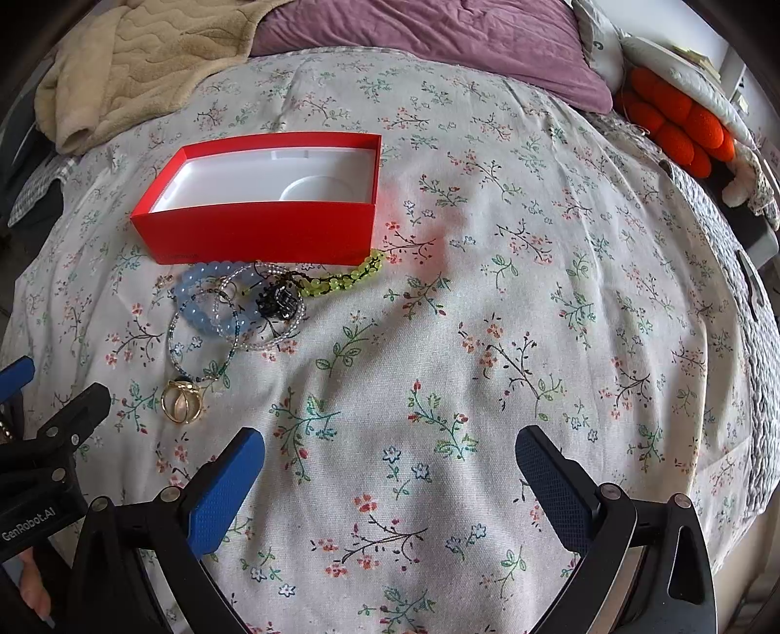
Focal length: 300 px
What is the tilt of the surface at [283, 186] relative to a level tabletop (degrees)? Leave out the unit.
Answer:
8
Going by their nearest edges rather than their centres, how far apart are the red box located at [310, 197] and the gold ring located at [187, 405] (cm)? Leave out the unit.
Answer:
9.0
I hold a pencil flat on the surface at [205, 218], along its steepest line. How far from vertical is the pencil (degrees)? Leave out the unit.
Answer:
1
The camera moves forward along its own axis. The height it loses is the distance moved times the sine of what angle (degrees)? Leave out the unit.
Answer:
61
